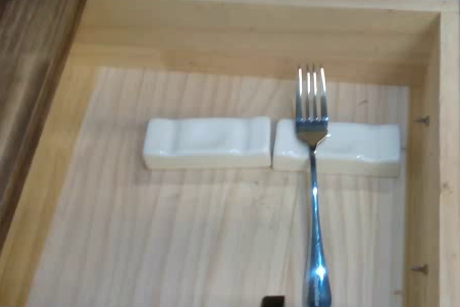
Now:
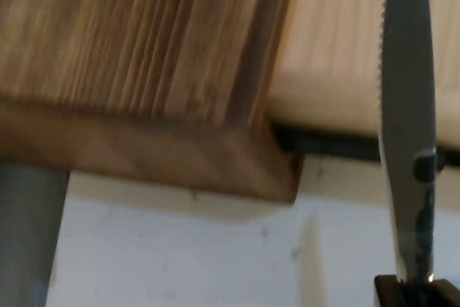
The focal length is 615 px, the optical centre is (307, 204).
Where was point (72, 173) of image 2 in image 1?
out of view
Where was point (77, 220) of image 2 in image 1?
out of view
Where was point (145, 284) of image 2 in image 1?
out of view
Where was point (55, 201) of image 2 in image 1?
out of view
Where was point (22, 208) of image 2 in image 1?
out of view
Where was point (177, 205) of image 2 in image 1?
out of view
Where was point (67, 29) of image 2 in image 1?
out of view
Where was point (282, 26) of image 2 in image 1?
out of view
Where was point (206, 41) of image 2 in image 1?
out of view
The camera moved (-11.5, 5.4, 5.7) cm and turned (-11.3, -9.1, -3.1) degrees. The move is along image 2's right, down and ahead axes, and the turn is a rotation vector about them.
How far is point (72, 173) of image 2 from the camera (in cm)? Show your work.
Match in image 1: out of view, so can't triangulate
Depth by eye ~ 47.9 cm
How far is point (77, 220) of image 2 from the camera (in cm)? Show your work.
Match in image 1: out of view, so can't triangulate
Depth by eye ~ 46.6 cm
